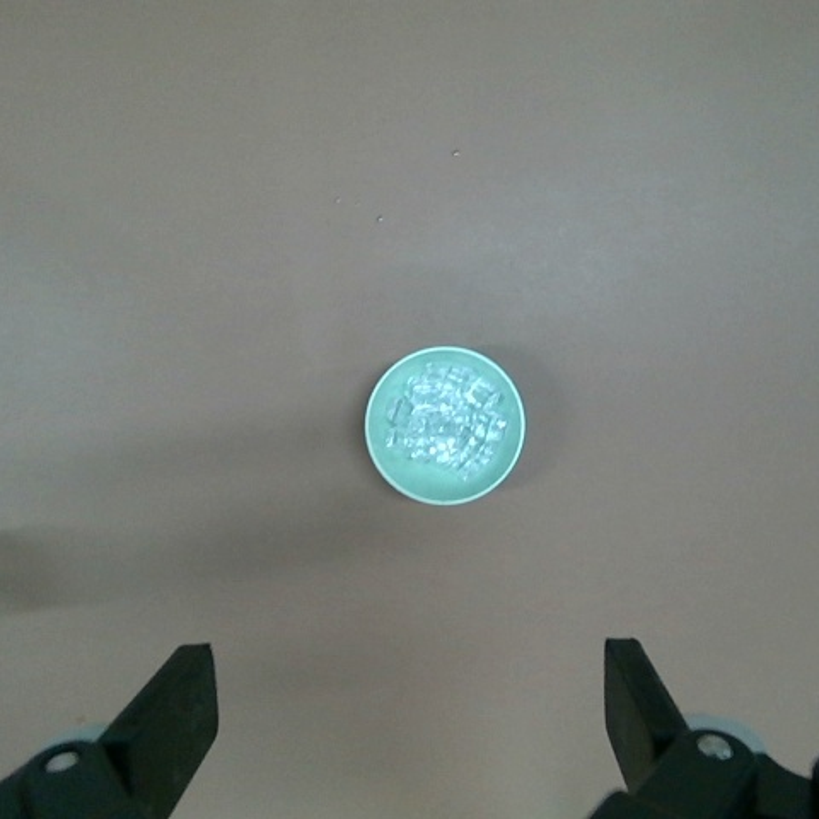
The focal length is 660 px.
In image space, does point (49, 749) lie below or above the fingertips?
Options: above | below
below
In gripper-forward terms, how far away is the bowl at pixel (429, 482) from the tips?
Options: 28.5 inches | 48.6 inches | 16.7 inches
16.7 inches
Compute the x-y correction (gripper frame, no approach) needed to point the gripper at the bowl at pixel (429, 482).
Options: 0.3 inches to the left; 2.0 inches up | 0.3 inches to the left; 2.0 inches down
0.3 inches to the left; 2.0 inches down
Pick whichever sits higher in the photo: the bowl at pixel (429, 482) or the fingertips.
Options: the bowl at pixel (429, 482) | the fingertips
the bowl at pixel (429, 482)
